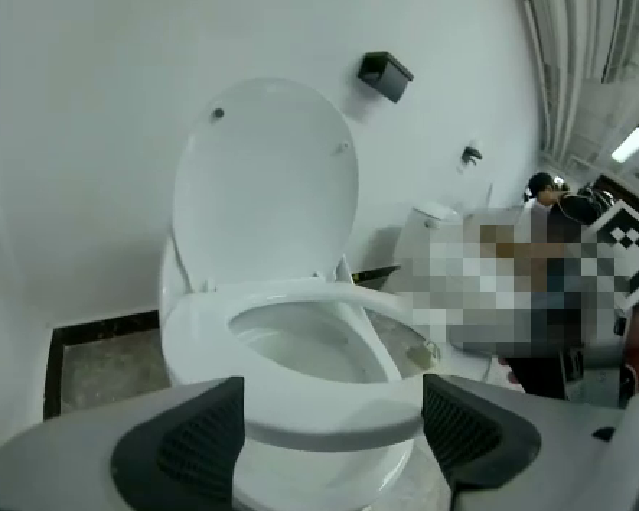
Which sits in front relative to the camera, the surface at <318, 266> or the surface at <237, 93>? Use a full sentence.

Between the surface at <237, 93> and the surface at <318, 266>, the nearer to the camera turns out to be the surface at <237, 93>.

Depth reading at the lid at pixel <266, 188>? Roughly is fine. Use a full sentence.

From the viewpoint of this photo, the lid at pixel <266, 188> is 39 cm away.

